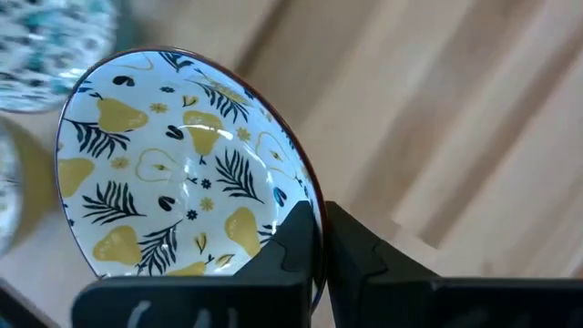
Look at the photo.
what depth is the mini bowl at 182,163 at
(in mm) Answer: 149mm.
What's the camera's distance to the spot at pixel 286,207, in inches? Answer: 5.4in.
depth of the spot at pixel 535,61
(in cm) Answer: 22.8cm.
